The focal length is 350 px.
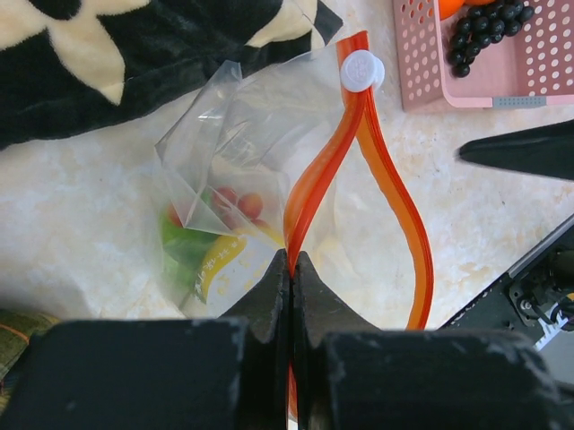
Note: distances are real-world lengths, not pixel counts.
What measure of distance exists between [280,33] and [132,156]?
0.186 meters

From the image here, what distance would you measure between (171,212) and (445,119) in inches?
14.24

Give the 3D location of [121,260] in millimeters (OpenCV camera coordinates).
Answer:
(-170, 45, 349)

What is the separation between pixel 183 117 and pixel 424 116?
0.299m

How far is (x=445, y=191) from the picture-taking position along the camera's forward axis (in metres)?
0.460

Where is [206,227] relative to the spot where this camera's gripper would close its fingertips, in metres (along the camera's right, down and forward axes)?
(-0.080, -0.008, 0.177)

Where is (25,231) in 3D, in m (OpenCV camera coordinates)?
(-0.249, 0.015, 0.324)

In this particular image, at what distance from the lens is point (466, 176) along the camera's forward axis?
470 millimetres

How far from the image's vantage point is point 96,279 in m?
0.342

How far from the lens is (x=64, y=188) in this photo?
332mm

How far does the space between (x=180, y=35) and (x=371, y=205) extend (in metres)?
0.276

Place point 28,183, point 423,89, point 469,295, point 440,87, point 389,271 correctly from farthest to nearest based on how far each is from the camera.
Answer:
point 469,295 > point 389,271 > point 423,89 > point 440,87 > point 28,183

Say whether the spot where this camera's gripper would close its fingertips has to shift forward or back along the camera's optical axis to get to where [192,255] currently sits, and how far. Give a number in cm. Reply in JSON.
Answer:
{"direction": "forward", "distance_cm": 18.9}

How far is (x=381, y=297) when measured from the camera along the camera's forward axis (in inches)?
17.14

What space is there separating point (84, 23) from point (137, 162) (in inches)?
5.91

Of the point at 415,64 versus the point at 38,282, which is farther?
the point at 415,64

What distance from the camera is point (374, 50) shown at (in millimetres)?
428

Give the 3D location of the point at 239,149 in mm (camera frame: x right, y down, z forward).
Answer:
(-56, -70, 371)

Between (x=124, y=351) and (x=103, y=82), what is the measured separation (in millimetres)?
288

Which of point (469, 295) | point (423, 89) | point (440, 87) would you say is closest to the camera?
point (440, 87)

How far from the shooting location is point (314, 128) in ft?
1.321

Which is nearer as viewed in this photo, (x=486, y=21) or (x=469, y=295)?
(x=486, y=21)

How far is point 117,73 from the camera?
0.864 ft

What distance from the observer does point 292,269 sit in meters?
0.123

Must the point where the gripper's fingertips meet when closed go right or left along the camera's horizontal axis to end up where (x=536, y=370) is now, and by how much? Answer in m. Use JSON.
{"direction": "right", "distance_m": 0.021}

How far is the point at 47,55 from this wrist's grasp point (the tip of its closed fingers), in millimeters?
212
